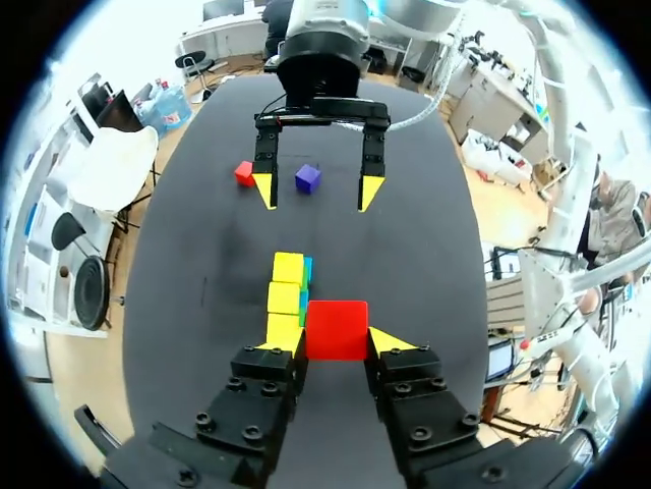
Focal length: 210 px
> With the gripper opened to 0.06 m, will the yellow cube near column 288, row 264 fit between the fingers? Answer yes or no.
yes
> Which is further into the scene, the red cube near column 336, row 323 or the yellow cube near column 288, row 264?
yellow cube
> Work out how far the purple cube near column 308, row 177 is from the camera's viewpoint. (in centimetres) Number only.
32.5
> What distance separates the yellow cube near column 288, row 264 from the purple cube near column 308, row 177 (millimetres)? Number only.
166
